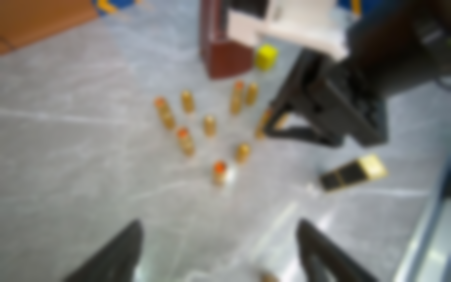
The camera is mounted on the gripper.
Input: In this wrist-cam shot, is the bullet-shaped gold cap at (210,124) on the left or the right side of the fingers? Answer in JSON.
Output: {"value": "left"}
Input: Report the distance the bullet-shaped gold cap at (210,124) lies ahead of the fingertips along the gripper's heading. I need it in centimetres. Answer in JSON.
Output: {"value_cm": 15.7}
